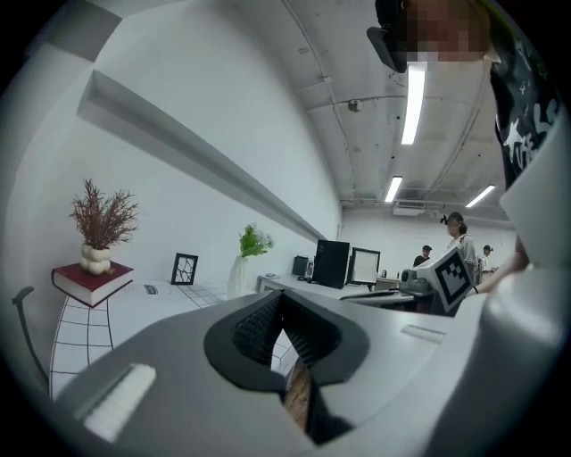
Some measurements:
Given pixel (x=393, y=152) and pixel (x=371, y=235), the farther one from the lens is pixel (x=371, y=235).
Seen from the camera, pixel (x=359, y=171) lies at a depth of 9.6 ft.
For pixel (x=362, y=175) versus pixel (x=244, y=267), closer to the camera is pixel (x=244, y=267).
The camera sees pixel (x=398, y=245) at a depth of 11.1 ft.
The range from the camera to pixel (x=291, y=151) is 4.2 ft.
